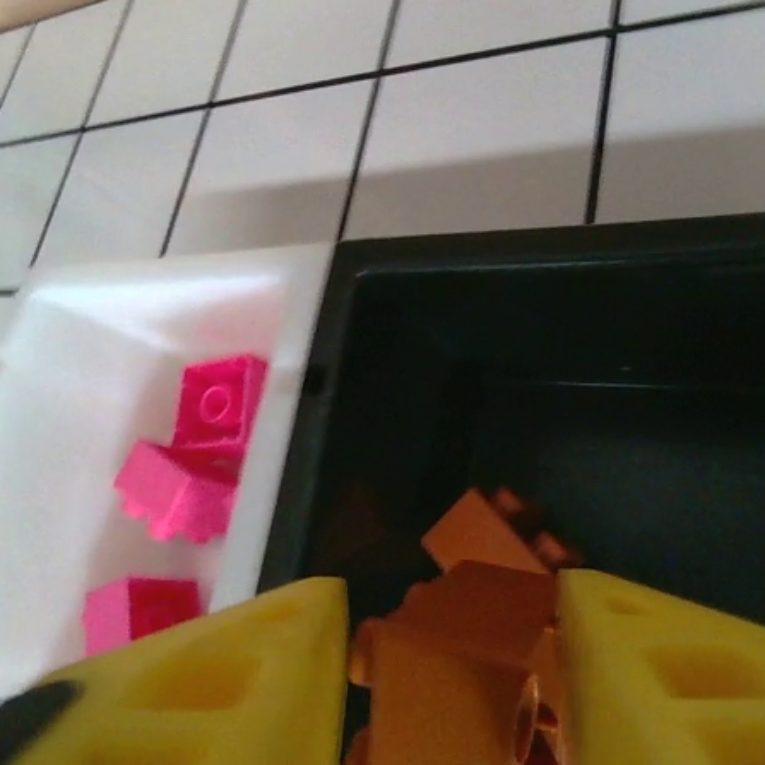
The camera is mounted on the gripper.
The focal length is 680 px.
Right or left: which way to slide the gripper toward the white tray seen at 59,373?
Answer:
left
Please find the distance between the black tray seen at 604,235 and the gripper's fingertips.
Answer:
7.6 centimeters
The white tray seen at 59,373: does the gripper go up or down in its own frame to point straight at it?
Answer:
down
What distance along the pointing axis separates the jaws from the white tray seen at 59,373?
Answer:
12.3 centimeters
